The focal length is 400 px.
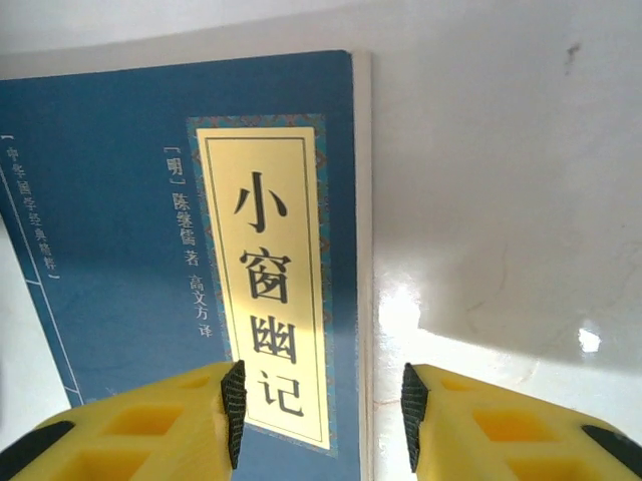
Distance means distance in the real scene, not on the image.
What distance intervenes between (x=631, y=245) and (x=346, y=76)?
0.223ft

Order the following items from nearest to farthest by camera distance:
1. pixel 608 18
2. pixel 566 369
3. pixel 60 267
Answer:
pixel 608 18
pixel 566 369
pixel 60 267

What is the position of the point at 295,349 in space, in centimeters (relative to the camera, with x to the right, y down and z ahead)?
(-0.7, 3.2, 11.4)

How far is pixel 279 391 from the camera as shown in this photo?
0.404ft

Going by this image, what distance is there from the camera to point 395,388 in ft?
0.373

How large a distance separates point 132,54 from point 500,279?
10.8 centimetres

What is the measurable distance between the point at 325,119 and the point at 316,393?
0.261ft

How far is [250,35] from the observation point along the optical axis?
9.0 cm

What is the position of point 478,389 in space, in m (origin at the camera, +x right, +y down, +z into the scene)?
(0.031, 0.029, 0.076)

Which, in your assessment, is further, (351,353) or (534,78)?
(351,353)

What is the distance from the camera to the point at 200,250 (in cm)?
11.2

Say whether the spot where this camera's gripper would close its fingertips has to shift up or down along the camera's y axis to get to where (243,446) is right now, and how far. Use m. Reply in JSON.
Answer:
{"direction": "down", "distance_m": 0.040}

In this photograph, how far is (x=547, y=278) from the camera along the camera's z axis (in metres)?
0.088

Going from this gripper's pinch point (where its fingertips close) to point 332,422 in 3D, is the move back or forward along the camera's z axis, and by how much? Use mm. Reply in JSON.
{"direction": "forward", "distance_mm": 28}

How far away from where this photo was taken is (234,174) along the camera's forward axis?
9.9cm

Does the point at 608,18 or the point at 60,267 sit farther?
the point at 60,267

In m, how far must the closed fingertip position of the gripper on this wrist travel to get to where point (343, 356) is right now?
0.017

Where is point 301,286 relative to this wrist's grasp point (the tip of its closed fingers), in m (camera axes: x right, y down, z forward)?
(-0.006, -0.021, 0.011)

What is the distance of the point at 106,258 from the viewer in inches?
5.01

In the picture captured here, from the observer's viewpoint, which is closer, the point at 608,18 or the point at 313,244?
the point at 608,18

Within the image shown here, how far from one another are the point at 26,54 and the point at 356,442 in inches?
5.96

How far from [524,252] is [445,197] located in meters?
0.021

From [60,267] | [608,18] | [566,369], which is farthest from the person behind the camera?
[60,267]

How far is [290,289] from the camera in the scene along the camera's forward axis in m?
0.107

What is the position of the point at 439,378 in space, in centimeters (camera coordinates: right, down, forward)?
(2.5, 2.8, 8.1)

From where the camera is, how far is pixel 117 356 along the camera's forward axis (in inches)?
5.72

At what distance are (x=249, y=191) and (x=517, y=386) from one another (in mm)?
85
